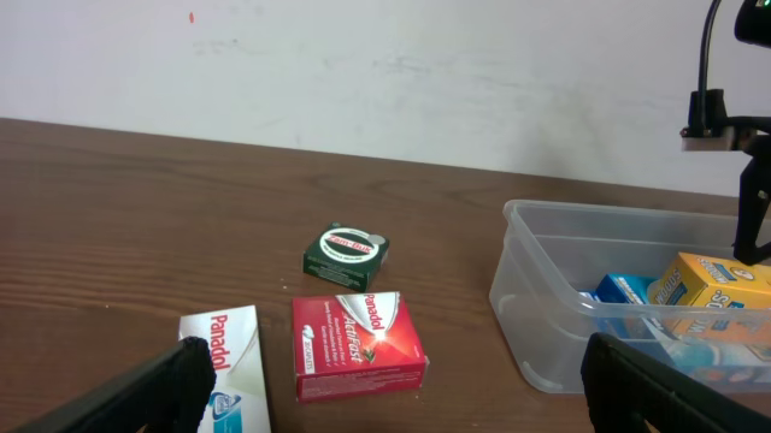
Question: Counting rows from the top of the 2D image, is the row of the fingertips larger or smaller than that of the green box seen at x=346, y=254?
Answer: Larger.

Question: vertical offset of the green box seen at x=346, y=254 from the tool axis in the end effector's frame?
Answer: 11.6 centimeters down.

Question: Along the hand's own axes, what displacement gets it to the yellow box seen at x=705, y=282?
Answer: 24.5 centimeters right, 10.4 centimeters down and 17.7 centimeters forward.

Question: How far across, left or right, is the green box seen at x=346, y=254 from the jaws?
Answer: 3.9 centimeters left.

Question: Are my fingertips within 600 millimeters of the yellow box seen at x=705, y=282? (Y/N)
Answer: Y.

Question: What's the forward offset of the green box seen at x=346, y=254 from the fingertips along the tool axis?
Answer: ~23.8 centimeters.

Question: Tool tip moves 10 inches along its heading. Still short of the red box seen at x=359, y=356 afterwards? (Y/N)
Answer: N.

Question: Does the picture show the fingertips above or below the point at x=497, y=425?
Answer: Above.

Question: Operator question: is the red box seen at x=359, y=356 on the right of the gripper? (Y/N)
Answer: N.

